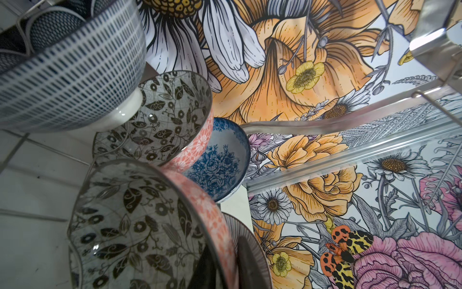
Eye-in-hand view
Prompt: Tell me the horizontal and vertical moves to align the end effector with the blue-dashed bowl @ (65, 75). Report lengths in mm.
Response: 68 millimetres to the left, 84 millimetres up.

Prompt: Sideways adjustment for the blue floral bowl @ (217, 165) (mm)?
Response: 11 millimetres to the left.

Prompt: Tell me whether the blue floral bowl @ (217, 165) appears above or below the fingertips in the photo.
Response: Above.

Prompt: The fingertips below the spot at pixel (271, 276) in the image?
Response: No.

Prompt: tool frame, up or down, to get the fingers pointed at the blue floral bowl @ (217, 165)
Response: Down.

